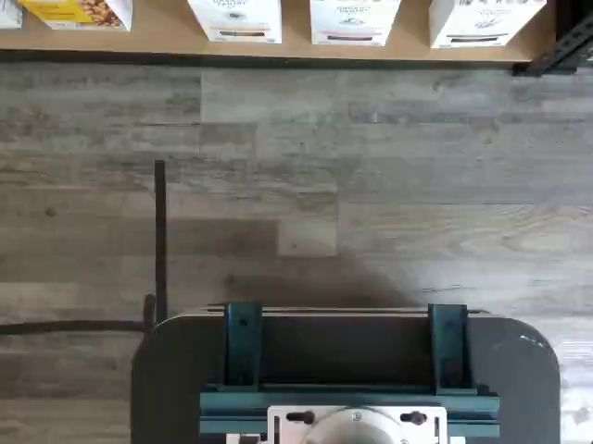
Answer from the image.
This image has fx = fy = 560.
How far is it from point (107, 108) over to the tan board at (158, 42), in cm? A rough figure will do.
16 centimetres

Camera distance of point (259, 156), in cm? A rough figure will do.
100 centimetres

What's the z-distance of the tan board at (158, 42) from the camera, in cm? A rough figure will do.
94 centimetres

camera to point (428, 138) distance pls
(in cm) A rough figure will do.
99 centimetres

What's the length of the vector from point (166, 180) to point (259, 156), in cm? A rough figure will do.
17 centimetres

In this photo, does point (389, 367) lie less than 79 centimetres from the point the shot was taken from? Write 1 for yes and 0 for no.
1

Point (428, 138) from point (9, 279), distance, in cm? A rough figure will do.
79 centimetres

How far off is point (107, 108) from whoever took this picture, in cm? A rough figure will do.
100 centimetres

